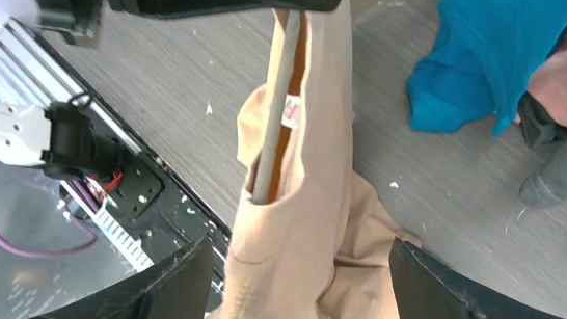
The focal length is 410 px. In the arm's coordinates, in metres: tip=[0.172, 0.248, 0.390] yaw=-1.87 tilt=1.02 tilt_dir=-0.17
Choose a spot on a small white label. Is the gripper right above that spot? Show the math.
Small white label: pixel (292, 108)
Where the gripper would land: (364, 251)
Error right in the image ≈ -0.012 m
Error up in the image ≈ 0.065 m
Image right, in the arm's axes = (cos(yaw), sin(yaw)) = (cos(-1.87), sin(-1.87)) = (-0.295, -0.956)
Image up, in the arm's axes = (-sin(yaw), cos(yaw)) = (0.956, -0.295)
Move = error right × image right + error up × image up = -0.012 × (-0.295, -0.956) + 0.065 × (0.956, -0.295) = (0.066, -0.008) m
New position = tip + move = (0.172, 0.248) + (0.066, -0.008) = (0.238, 0.240) m
Distance to move = √(0.066² + (-0.008)²) = 0.066 m
Lined up (within 0.02 m)? 0.066 ≥ 0.02, so no
